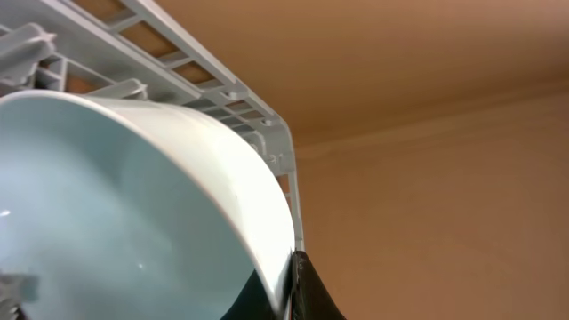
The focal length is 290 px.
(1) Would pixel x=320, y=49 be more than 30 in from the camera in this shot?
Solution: No
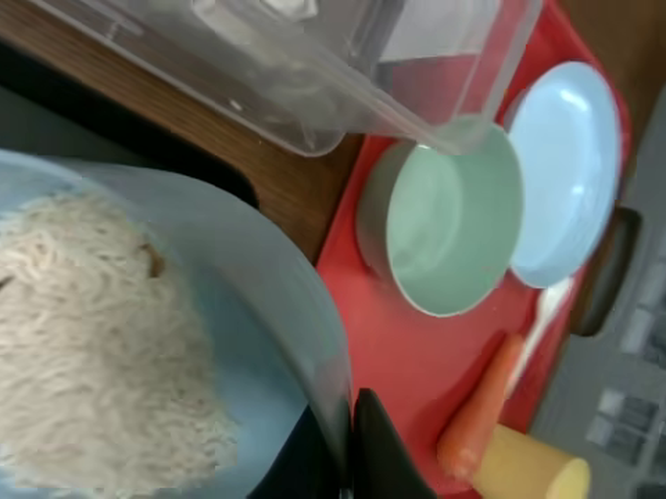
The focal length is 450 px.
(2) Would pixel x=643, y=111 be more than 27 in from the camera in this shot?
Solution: No
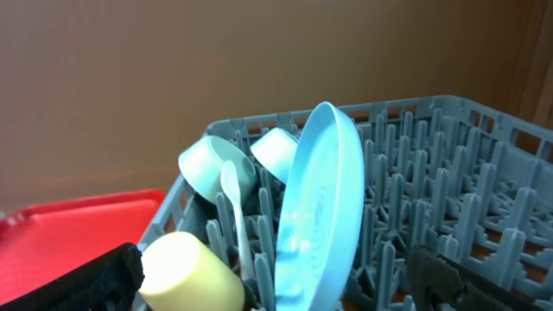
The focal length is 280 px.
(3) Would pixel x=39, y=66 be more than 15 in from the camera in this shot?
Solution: Yes
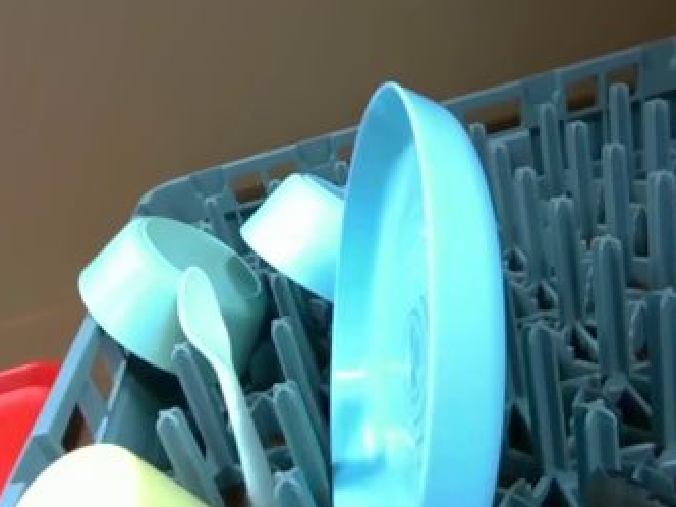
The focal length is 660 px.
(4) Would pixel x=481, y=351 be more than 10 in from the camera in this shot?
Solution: No
